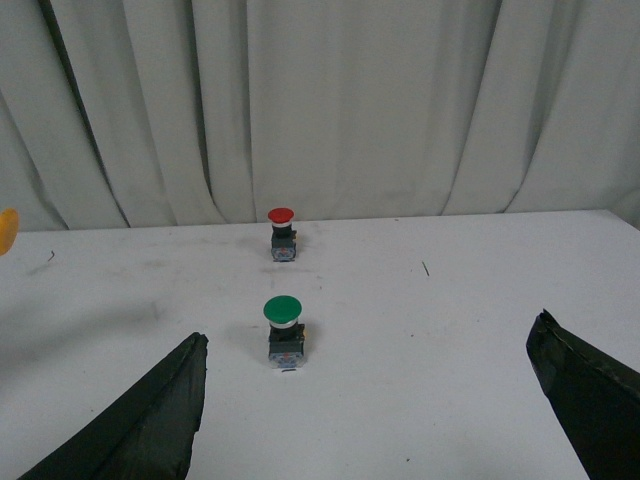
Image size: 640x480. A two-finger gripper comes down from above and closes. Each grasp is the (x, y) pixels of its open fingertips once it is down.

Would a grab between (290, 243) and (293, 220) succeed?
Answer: Yes

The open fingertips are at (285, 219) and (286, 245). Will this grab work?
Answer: Yes

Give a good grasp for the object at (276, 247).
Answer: [[263, 231], [302, 231]]

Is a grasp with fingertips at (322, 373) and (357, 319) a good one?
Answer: No

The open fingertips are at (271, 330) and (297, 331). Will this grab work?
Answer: No

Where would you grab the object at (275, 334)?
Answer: [[257, 330], [312, 328]]

